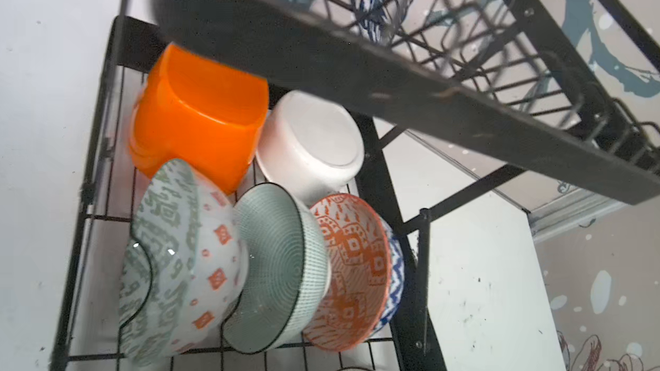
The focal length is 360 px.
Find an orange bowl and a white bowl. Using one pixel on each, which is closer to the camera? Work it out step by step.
Orange bowl: at (200, 109), depth ≈ 26.1 cm
White bowl: at (309, 153), depth ≈ 32.6 cm
Depths: 26.1 < 32.6
Closer: orange bowl
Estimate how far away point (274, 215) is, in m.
0.259
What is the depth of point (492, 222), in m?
0.577
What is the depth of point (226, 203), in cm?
21.7
